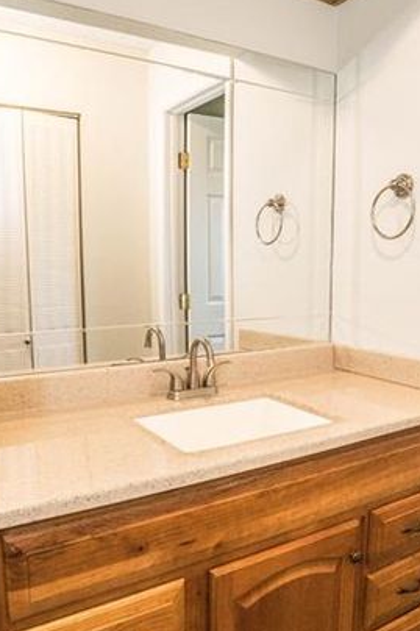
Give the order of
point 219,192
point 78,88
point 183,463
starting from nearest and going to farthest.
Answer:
point 183,463, point 78,88, point 219,192

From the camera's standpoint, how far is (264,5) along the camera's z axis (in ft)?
5.38

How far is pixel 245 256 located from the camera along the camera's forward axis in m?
1.80

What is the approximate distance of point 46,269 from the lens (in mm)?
1435

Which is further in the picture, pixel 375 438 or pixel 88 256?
pixel 88 256

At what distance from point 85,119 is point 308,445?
1098 mm

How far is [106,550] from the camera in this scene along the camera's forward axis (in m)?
0.90

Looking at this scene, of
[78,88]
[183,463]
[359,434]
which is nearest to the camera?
[183,463]

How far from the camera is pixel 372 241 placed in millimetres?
1715

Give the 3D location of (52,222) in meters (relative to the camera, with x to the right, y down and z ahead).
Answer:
(-0.45, -0.26, 1.44)

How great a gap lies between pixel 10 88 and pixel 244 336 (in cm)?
103

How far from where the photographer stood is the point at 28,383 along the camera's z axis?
4.45 ft

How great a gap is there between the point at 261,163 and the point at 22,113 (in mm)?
808

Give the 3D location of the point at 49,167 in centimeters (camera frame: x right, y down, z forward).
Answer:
(-45, -41, 142)

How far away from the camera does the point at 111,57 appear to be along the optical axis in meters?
1.46

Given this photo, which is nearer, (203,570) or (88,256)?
(203,570)

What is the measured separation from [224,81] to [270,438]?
1188 mm

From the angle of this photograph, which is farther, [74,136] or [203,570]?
[74,136]

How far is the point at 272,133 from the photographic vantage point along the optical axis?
5.87 ft

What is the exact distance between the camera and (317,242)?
1883 millimetres

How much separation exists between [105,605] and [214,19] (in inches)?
63.2

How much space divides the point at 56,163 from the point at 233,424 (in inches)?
35.4

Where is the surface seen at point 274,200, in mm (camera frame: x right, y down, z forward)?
(238, -420, 1824)
